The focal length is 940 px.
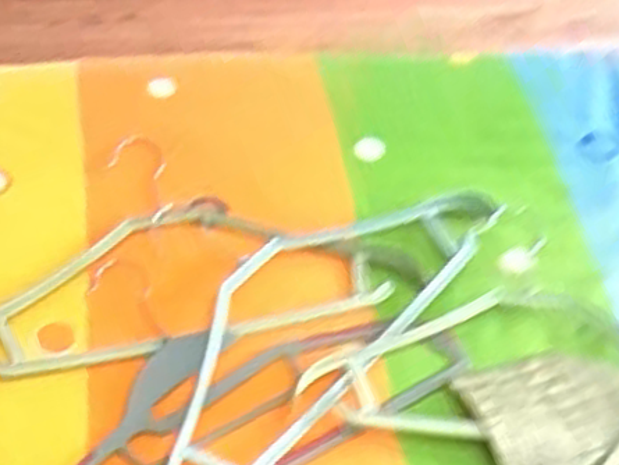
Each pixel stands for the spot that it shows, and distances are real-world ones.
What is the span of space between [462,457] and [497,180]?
0.273 m

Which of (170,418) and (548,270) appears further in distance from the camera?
(548,270)

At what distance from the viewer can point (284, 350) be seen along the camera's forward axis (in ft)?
2.463

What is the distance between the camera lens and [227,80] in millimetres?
876

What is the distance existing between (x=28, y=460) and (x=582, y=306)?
1.523 ft

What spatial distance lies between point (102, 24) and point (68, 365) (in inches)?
44.97

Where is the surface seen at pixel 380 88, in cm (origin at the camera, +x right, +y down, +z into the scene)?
(6.5, -13.7, 93.1)

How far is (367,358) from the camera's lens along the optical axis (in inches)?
29.38

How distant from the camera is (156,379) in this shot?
28.03 inches

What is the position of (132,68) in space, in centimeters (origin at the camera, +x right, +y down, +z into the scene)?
(-17.3, -15.9, 91.4)

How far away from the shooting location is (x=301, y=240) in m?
0.800

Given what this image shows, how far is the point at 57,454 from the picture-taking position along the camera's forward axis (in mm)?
672

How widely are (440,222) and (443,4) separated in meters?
1.125

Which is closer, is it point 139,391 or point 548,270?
point 139,391

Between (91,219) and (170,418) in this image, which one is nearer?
(170,418)

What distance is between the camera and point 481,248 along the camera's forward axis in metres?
0.834

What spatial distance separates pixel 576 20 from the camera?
1.890 metres

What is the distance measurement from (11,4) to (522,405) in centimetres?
129.2

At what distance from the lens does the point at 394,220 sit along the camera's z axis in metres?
0.835

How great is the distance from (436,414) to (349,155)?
0.269m

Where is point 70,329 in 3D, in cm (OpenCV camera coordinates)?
(-19.3, 7.8, 73.7)
